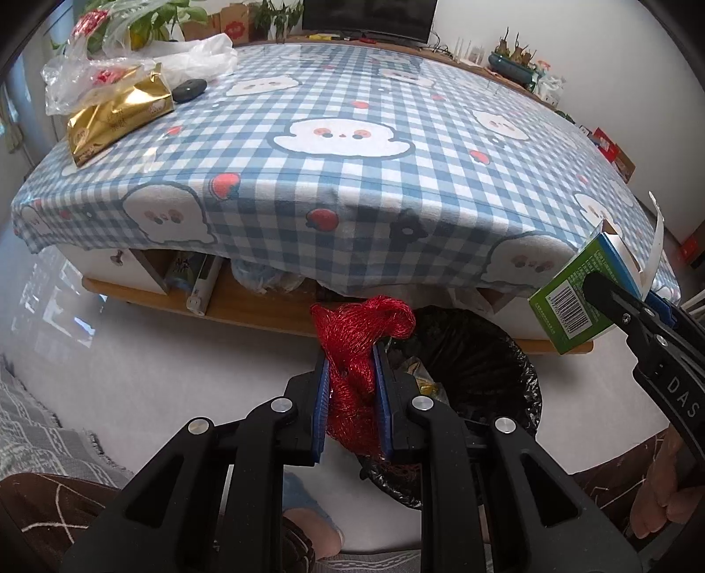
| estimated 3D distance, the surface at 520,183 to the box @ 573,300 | 6 in. |
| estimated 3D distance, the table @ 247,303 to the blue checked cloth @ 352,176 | 13 in. |
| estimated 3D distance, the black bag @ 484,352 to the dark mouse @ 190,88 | 23 in. |
